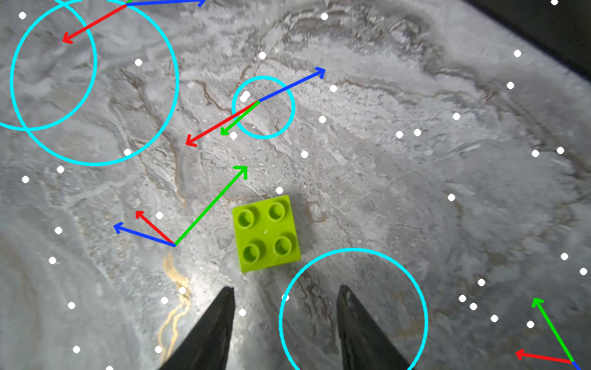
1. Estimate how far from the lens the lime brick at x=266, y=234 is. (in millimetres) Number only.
104
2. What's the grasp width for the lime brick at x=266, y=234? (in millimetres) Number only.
30
